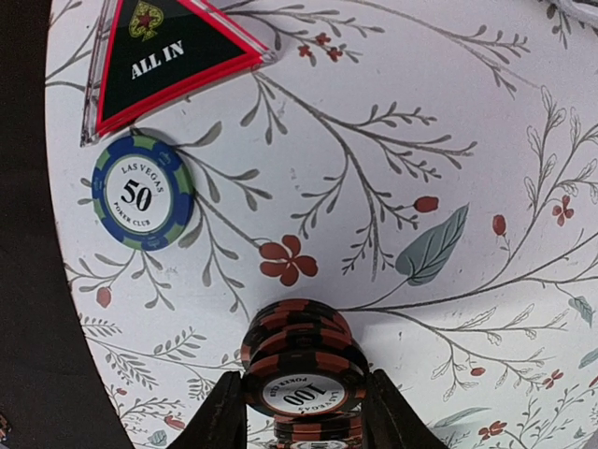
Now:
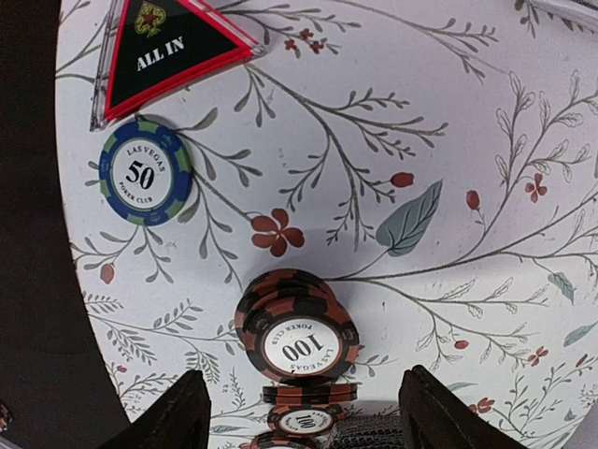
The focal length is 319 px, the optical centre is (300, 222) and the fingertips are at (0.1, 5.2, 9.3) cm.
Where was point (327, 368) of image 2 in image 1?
[337, 405]
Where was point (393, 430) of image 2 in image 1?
out of view
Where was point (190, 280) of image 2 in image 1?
[192, 307]
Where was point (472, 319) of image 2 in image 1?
[490, 346]
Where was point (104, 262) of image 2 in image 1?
[100, 285]
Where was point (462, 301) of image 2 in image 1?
[482, 329]
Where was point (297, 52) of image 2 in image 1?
[312, 60]
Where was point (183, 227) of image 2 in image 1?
[184, 253]
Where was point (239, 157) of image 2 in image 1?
[246, 178]
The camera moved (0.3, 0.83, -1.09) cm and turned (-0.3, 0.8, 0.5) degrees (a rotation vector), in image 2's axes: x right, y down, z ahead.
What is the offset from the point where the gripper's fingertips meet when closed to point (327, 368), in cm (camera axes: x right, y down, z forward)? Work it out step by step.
In image 1: (337, 405)
Lens distortion: too large to triangulate
Depth by eye ≈ 10.6 cm
Right of the camera ≈ 1.0 cm
Down from the camera ≈ 5.2 cm
From the fingertips = (right, down, depth) − fingertips = (1.0, 5.2, 10.6) − (0.1, 5.2, 9.3) = (0.9, 0.0, 1.3) cm
Would the fingertips close on that exact spot? maybe
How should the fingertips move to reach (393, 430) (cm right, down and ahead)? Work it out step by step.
In image 1: out of view, so can't triangulate
Depth by eye ≈ 13.6 cm
Right of the camera ≈ 4.8 cm
Down from the camera ≈ 10.8 cm
From the fingertips = (right, down, depth) − fingertips = (4.8, 10.8, 13.6) − (0.1, 5.2, 9.3) = (4.7, 5.6, 4.3) cm
Would the fingertips close on that exact spot? no
